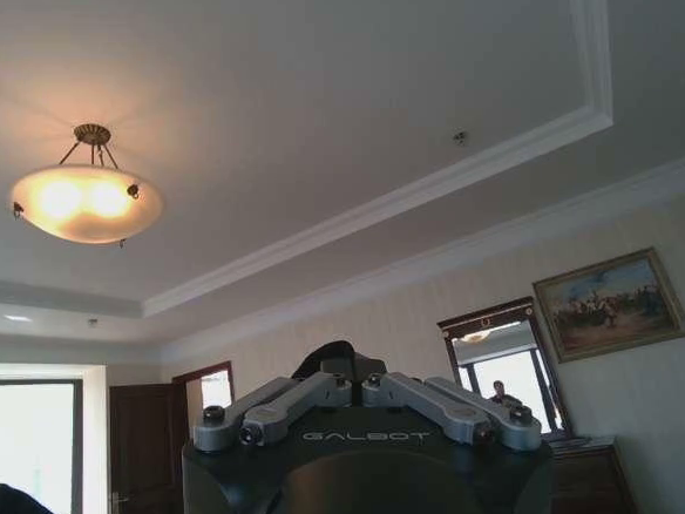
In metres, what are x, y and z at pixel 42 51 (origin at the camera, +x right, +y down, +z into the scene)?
(-1.049, -0.722, 1.568)

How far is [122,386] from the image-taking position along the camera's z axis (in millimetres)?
4698

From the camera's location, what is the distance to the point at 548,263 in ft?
11.474

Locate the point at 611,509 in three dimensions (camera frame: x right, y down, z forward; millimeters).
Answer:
(1516, 1426, 2602)

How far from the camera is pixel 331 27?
172.9cm

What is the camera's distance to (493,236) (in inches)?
147.43

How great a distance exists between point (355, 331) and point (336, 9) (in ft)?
9.839

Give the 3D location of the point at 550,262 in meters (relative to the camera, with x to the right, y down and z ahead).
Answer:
(1.563, 0.040, 3.489)

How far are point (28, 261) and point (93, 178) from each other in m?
1.827

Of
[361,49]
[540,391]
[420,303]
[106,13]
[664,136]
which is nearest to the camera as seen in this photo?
[106,13]

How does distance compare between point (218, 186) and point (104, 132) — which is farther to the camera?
point (218, 186)

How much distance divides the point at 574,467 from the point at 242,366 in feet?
10.466

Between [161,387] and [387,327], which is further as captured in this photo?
[161,387]

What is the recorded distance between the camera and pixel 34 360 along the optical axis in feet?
13.885

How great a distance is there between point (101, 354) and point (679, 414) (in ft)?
16.514

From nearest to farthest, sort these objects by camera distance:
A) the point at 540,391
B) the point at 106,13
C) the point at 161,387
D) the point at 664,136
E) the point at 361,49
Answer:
the point at 106,13, the point at 361,49, the point at 664,136, the point at 540,391, the point at 161,387

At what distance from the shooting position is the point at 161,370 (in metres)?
5.372

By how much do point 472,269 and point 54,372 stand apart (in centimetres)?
429.6

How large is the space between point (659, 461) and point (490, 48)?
273.1cm

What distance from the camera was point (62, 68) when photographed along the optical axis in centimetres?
165.0

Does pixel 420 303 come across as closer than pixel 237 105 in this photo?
No

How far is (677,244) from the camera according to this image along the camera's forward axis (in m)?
3.110

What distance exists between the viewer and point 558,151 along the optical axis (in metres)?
2.731
